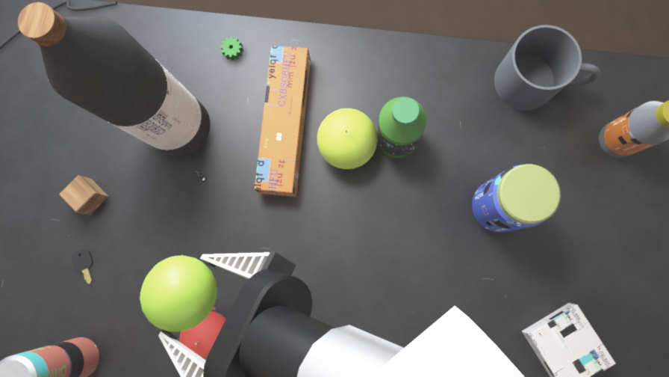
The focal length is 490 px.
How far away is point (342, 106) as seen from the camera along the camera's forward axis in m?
0.686

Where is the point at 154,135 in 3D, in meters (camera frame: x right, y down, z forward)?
(-0.215, -0.063, 0.582)

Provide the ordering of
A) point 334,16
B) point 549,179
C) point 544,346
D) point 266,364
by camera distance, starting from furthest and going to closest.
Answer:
1. point 334,16
2. point 544,346
3. point 549,179
4. point 266,364

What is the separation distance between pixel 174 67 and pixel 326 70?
0.222 metres

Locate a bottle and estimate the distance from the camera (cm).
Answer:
(116, 79), 45.2 cm

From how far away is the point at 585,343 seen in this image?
596 mm

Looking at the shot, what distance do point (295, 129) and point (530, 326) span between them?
1.305 feet

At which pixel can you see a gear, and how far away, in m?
(231, 48), 0.694 m

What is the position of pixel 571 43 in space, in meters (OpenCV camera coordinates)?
(0.293, -0.179, 0.602)

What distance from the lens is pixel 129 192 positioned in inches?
26.99

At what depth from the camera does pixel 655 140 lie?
56.7 cm

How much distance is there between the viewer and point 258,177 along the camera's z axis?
638mm

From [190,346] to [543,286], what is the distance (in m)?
0.456

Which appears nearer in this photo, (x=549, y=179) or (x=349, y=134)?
(x=549, y=179)

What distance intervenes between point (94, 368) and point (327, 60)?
52.4 cm

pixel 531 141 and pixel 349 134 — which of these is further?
pixel 531 141

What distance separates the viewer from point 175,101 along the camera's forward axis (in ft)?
1.857

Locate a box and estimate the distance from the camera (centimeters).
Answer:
(568, 344), 59.7 centimeters

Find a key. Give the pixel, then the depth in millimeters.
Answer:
(83, 263), 671 millimeters

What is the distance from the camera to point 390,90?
686 mm

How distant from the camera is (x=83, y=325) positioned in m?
0.662
